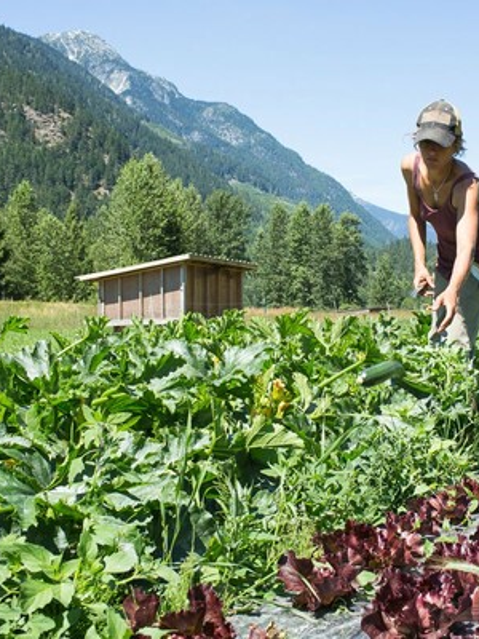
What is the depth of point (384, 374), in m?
3.793
